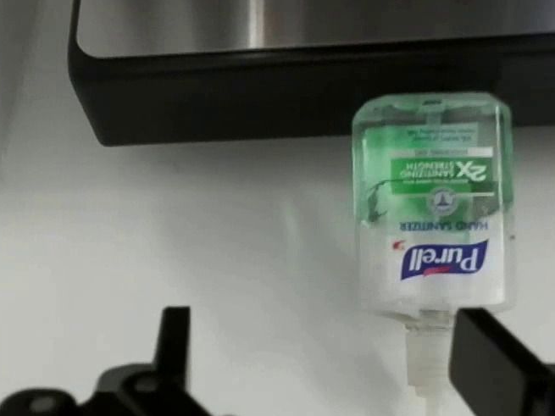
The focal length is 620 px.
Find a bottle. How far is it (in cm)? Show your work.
Position in the image: (432, 151)
Edges: (359, 280), (512, 276)
Size in pixels = √((512 - 359)² + (280 - 276)²) = 153 px
Real size ≈ 6.8 cm
Depth = focal length × real size / size in pixels = 620 × 6.8 / 153 = 27.6 cm
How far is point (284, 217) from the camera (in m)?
0.381
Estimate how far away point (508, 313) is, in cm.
33.4
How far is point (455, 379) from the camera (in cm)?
16.4
